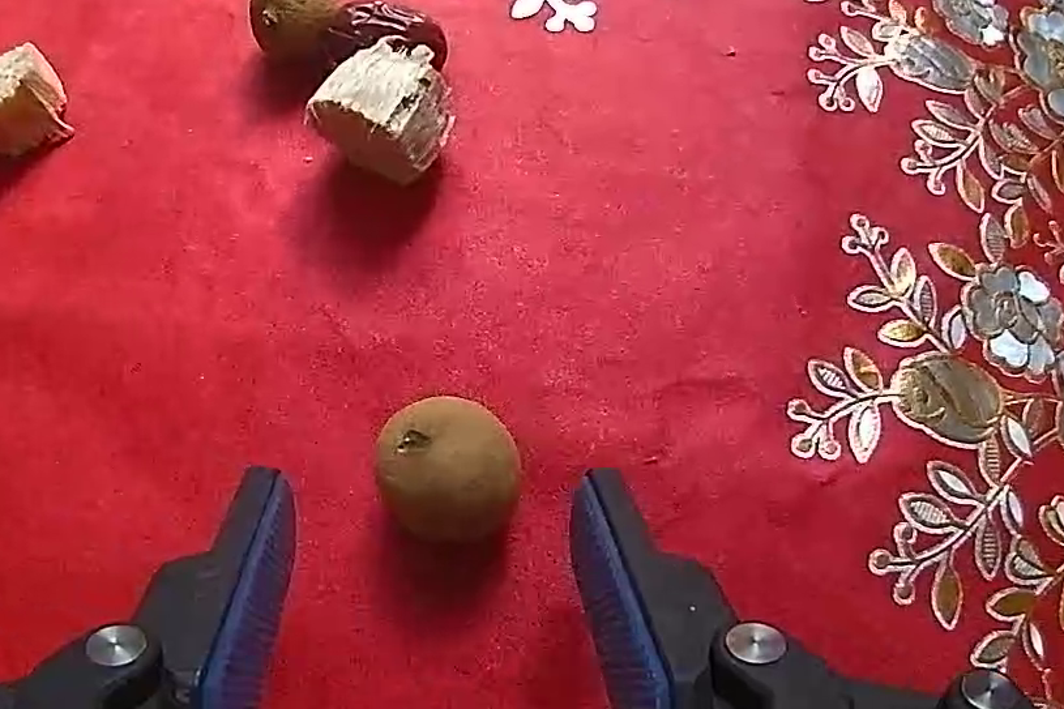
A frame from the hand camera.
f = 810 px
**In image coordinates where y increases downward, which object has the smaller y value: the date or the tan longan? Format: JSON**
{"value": "the date"}

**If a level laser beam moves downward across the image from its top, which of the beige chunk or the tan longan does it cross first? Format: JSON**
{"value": "the beige chunk"}

